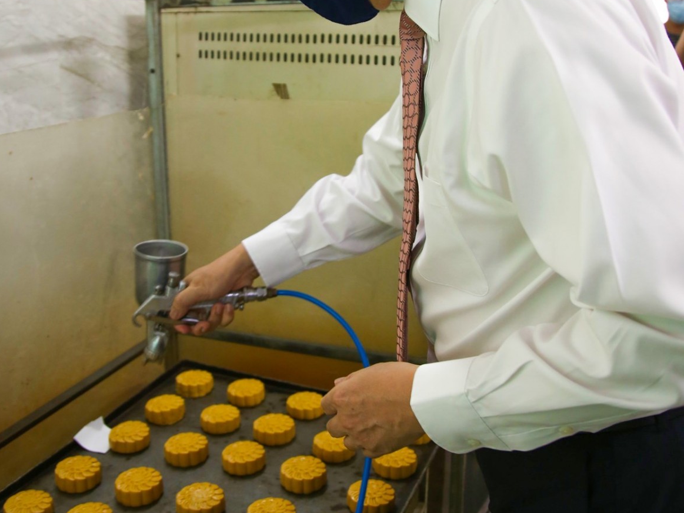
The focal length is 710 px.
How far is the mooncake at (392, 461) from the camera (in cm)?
123.8
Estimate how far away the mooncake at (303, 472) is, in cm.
120.4
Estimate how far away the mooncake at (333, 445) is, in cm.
127.8
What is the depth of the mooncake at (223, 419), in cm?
135.2
